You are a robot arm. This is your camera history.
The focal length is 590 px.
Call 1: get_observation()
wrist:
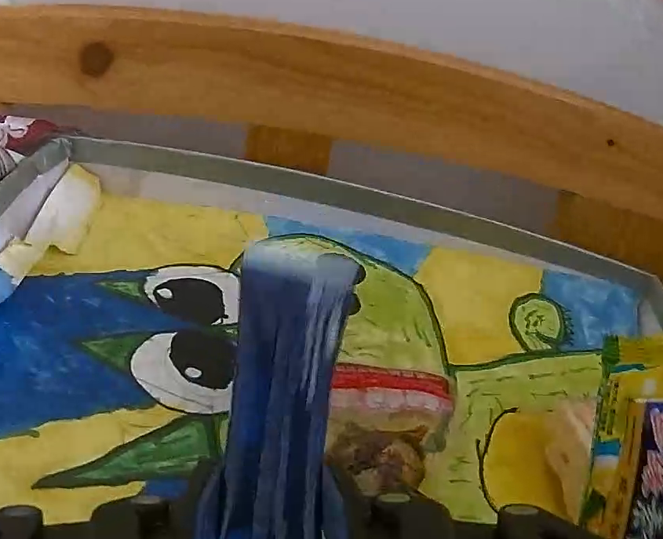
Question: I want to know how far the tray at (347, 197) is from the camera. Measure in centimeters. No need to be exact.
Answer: 31 cm

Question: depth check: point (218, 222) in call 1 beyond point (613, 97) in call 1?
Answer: no

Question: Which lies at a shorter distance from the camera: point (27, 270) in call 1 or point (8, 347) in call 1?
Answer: point (8, 347) in call 1

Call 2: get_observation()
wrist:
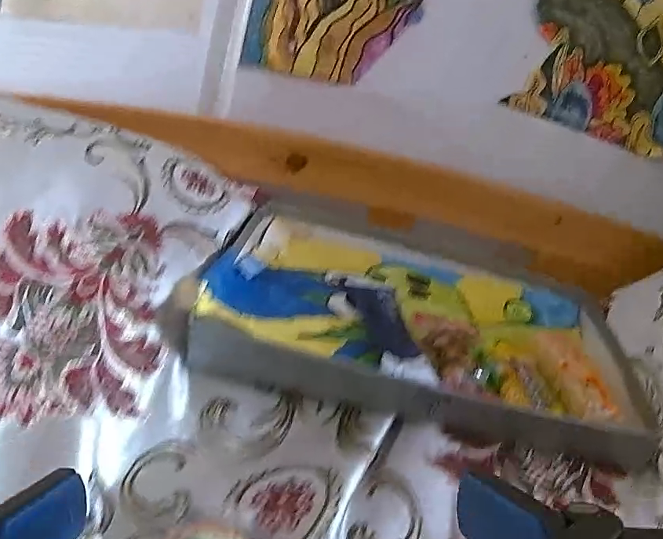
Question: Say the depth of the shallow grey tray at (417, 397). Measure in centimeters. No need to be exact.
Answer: 37 cm

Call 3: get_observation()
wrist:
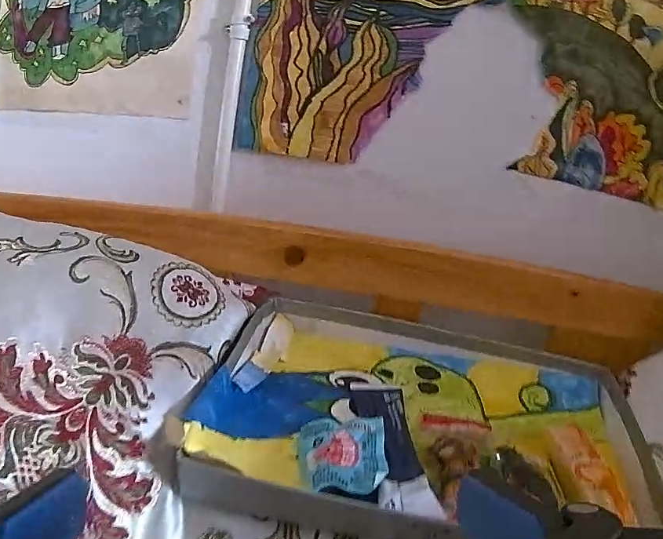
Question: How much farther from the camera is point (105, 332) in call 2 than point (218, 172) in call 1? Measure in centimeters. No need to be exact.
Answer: 5 cm

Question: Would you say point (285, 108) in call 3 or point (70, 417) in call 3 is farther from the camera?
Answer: point (285, 108) in call 3

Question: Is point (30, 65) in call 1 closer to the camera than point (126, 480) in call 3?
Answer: yes

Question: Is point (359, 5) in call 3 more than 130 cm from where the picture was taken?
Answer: no

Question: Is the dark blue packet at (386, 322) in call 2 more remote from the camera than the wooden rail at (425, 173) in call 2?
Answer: no

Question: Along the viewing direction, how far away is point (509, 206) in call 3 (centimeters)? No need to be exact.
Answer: 61 cm

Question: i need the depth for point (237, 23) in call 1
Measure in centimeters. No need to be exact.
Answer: 27 cm

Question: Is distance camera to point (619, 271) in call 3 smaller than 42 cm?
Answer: no

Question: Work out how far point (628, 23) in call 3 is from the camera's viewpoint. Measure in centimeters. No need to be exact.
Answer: 55 cm

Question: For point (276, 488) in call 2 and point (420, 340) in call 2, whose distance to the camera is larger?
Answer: point (420, 340) in call 2

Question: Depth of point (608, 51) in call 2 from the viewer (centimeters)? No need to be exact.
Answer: 61 cm

